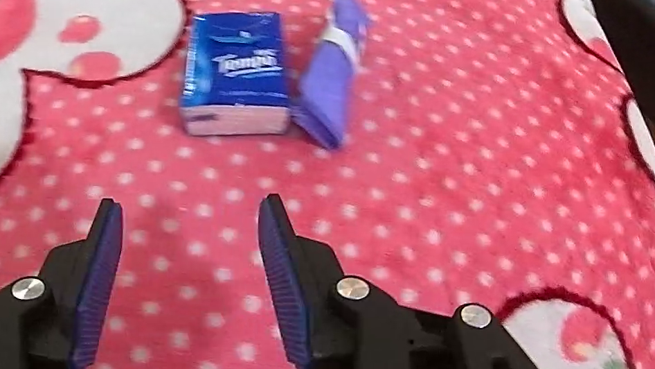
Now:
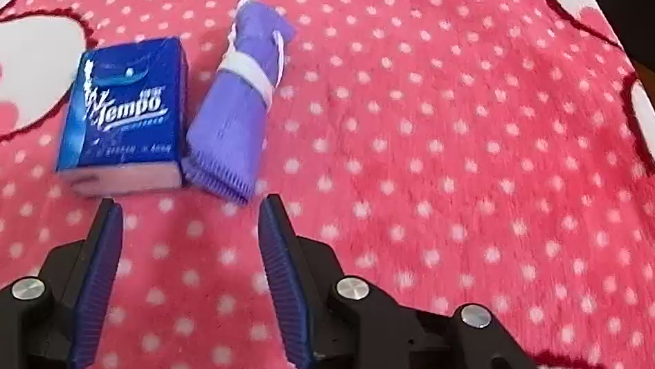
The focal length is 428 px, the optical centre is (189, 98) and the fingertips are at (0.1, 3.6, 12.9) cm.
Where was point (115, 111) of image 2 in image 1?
[236, 63]
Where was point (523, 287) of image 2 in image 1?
[542, 236]
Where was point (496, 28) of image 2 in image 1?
[523, 43]
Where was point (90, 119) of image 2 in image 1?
[215, 67]
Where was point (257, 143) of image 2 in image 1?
[345, 104]
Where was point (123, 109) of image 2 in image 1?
[243, 62]
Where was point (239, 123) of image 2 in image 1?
[338, 84]
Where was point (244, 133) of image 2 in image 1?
[340, 93]
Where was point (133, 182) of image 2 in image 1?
[246, 123]
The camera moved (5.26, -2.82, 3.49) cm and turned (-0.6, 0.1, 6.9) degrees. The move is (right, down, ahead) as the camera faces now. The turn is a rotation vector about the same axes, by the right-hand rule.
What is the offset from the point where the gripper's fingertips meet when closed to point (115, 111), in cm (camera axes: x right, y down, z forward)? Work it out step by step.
In image 1: (236, 63)
Lens distortion: small
With the camera's turn undone = (236, 63) rotated by (0.6, -0.1, -6.9) degrees = (230, 53)
Parallax in x = 230 − 115 = 115 px
Pixels from centre = 230 − 189 = 41 px
Depth = (focal length × move right − pixels from centre × move ahead) ÷ parallax = (428 × 5.26 − 41 × 3.49) ÷ 115 = (2251.28 − 143.09) ÷ 115 = 2108.19 ÷ 115 = 18.3 cm
Right of the camera = (x − centre x) × depth ÷ focal length = (115 − 189) × 18.3 ÷ 428 = -3.2 cm
Down from the camera = (y − centre y) × depth ÷ focal length = (111 − 98) × 18.3 ÷ 428 = 0.6 cm
From the fingertips = (right, down, depth) − fingertips = (-3.2, 0.6, 18.3) − (0.1, 3.6, 12.9) = (-3.3, -3.0, 5.4) cm
Would closing now pinch that exact spot? no
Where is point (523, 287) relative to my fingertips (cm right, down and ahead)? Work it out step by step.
In image 1: (542, 236)
Lens distortion: too large to triangulate
Depth ≈ 11.6 cm
Right of the camera ≈ 13.0 cm
Down from the camera ≈ 7.4 cm
From the fingertips = (right, down, depth) − fingertips = (13.0, 7.4, 11.6) − (0.1, 3.6, 12.9) = (12.9, 3.8, -1.3) cm
Would closing now pinch that exact spot? no
